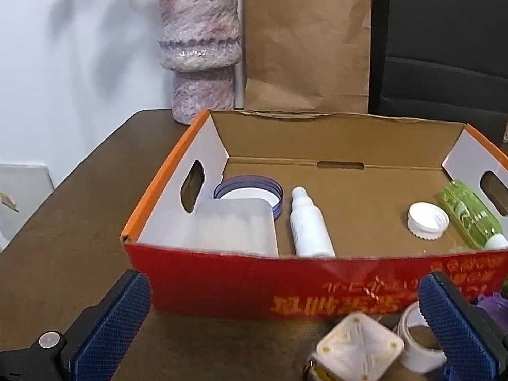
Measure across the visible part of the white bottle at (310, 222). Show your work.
Physical size ≈ 2.8 cm
Edge pixels: (290, 229), (324, 219)
Size in pixels = √((324 − 290)² + (229 − 219)²) = 35 px
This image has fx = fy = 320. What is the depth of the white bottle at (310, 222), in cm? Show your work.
Depth = focal length × physical size / size in pixels = 320 × 2.8 / 35 = 25.6 cm
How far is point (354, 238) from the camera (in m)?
0.275
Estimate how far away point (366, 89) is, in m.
0.485
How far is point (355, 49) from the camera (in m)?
0.459
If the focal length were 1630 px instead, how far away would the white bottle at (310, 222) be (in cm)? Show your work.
Depth = focal length × physical size / size in pixels = 1630 × 2.8 / 35 = 130.4 cm
